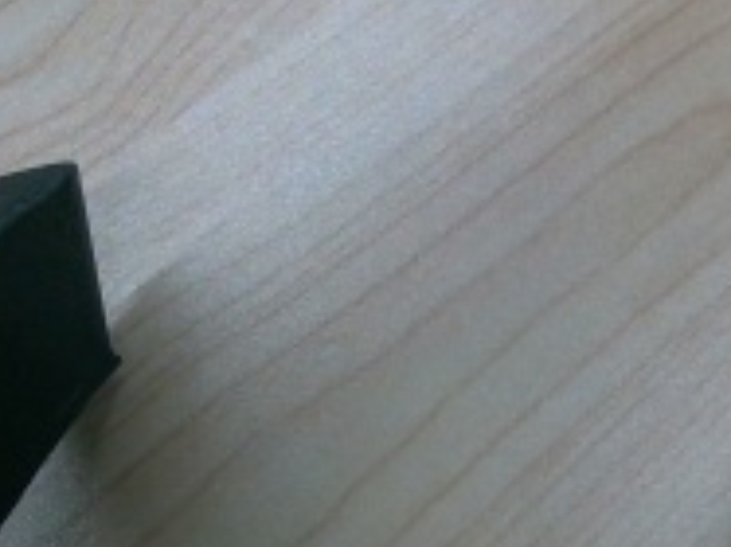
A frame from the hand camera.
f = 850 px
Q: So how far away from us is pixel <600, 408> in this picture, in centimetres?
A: 9.6 centimetres
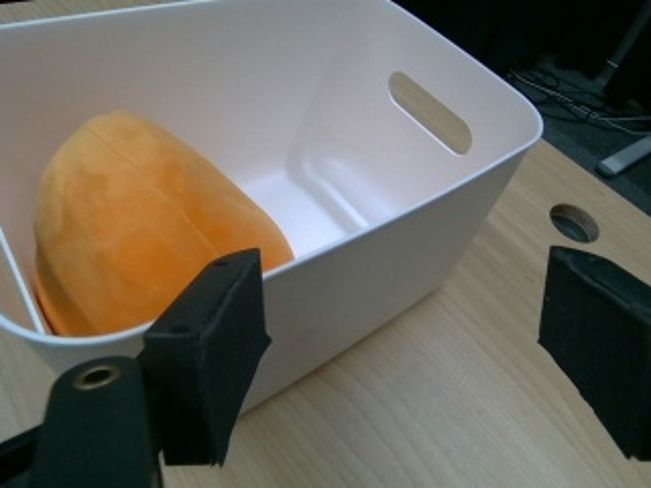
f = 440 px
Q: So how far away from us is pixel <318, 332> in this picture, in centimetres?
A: 21.9 centimetres
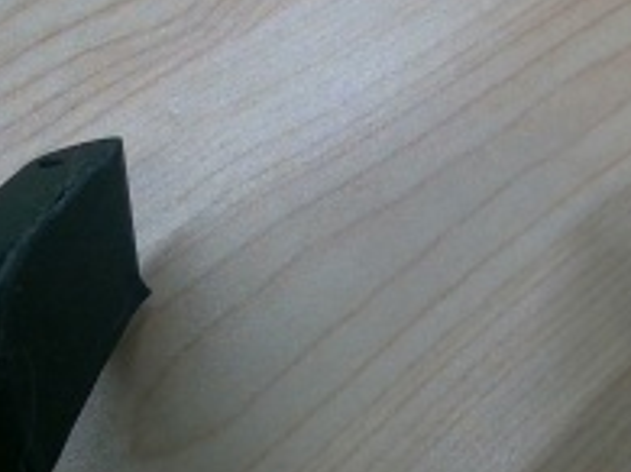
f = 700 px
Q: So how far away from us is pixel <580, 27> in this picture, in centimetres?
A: 12.3 centimetres
